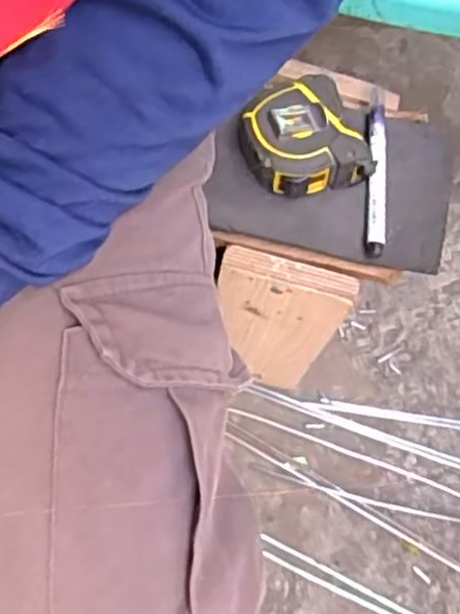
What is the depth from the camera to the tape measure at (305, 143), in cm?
50.8
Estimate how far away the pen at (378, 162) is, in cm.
52.0
